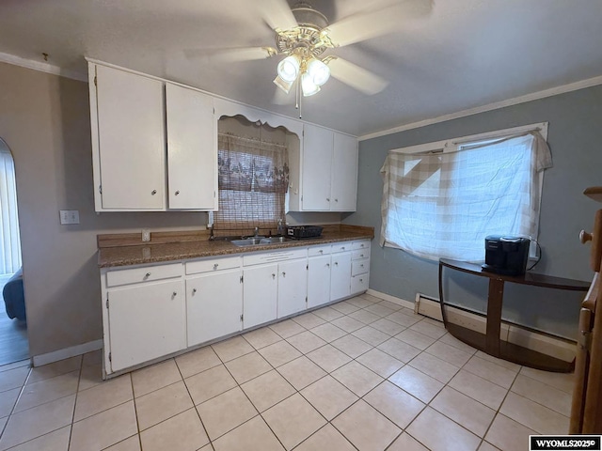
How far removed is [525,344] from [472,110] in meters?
2.39

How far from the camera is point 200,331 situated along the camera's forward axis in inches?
85.2

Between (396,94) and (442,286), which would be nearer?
(396,94)

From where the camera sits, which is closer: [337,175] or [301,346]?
[301,346]

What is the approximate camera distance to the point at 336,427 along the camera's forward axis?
147 cm

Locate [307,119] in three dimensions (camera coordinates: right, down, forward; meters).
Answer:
(0.08, -1.33, 3.03)

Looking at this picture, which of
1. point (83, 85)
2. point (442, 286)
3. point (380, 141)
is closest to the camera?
point (83, 85)

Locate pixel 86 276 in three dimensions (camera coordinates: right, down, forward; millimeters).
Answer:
(-1913, 456, 2145)

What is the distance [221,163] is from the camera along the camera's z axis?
273 cm

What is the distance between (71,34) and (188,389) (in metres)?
2.51

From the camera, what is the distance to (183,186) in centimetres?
223

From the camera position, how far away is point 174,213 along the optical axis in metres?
2.48

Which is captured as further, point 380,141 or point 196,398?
point 380,141

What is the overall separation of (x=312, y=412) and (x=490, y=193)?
257cm

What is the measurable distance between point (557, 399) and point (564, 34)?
7.88 ft

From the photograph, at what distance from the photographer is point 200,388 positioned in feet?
5.76

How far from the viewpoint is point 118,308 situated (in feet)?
5.87

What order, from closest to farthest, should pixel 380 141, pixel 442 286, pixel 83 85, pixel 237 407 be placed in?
1. pixel 237 407
2. pixel 83 85
3. pixel 442 286
4. pixel 380 141

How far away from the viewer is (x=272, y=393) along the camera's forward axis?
5.64 ft

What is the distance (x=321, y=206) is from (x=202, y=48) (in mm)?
2188

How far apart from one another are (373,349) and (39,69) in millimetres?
3652

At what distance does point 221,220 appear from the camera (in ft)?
9.13

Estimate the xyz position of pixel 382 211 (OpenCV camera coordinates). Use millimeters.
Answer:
(1150, -193, 3406)
